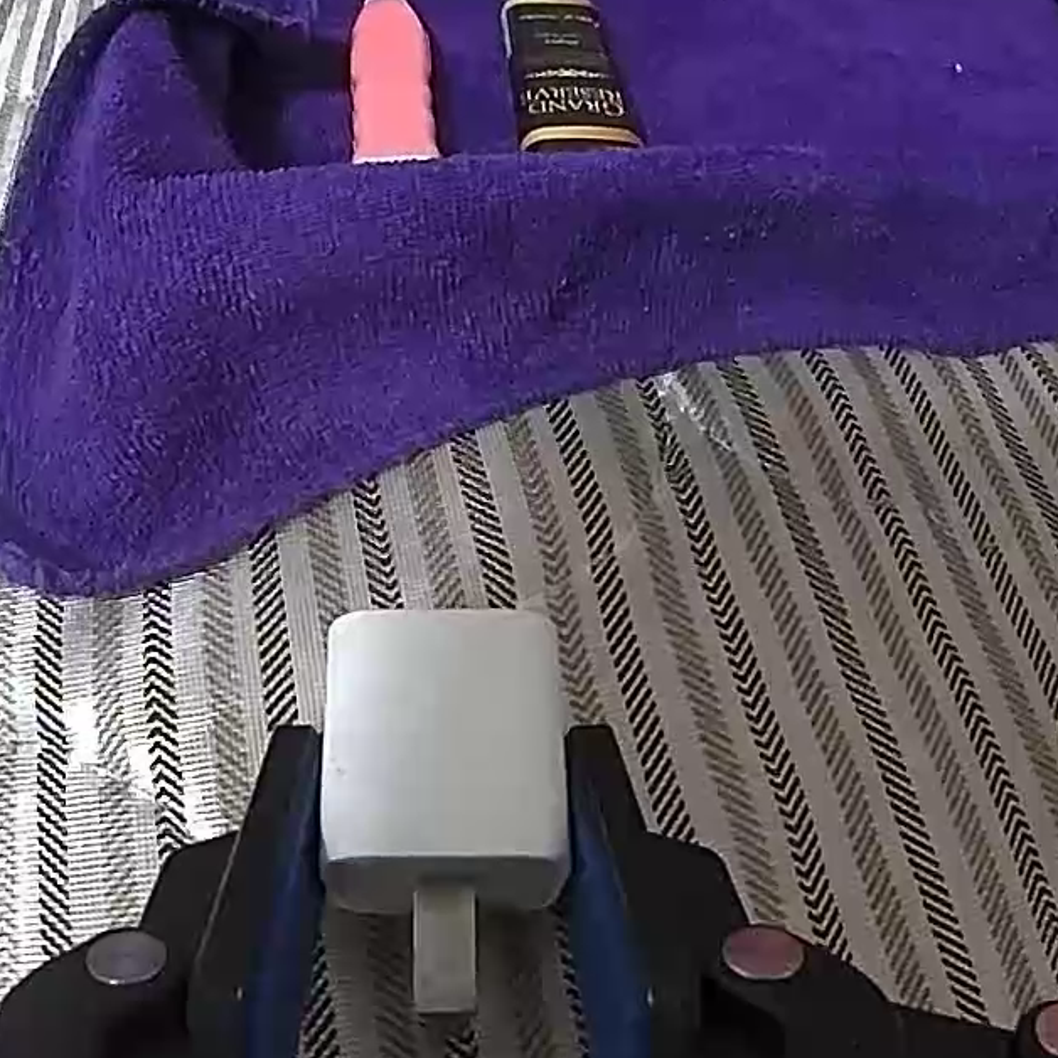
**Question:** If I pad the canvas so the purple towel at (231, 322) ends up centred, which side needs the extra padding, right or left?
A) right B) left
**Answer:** B

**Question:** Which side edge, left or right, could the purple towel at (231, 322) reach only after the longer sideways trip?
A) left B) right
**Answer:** B

